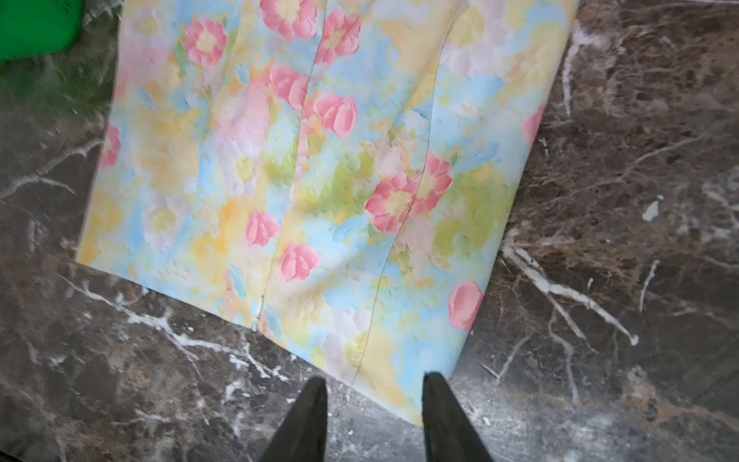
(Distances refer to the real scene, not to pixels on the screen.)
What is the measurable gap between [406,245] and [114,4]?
444mm

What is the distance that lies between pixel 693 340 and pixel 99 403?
0.484 metres

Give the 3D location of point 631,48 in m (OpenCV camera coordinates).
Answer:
(0.156, -0.102, 0.173)

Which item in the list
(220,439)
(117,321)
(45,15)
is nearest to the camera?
(220,439)

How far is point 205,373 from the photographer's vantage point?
270 millimetres

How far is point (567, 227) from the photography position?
180 millimetres

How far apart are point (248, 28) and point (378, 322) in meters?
0.253

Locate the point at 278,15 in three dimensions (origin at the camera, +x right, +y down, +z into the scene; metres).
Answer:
(-0.075, -0.167, 0.245)

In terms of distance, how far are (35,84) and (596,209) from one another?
644mm

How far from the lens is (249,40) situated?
25.6 cm

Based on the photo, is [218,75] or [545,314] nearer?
[545,314]

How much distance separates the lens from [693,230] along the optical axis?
0.159 meters

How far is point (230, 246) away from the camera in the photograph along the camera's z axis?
0.254 meters

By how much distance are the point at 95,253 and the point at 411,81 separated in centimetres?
36.0

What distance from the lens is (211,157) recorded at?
0.269 m

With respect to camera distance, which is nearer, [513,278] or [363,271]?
[513,278]

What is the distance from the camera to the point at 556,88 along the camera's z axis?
7.31 inches

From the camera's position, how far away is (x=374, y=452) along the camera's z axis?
0.701 feet

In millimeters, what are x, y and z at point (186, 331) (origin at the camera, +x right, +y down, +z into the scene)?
(-166, 85, 280)

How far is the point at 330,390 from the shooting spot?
228 millimetres

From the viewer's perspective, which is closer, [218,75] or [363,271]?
[363,271]

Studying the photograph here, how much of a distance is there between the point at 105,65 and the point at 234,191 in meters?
0.264

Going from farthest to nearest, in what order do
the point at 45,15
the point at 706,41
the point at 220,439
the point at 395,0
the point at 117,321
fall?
the point at 45,15 > the point at 117,321 > the point at 220,439 > the point at 395,0 > the point at 706,41
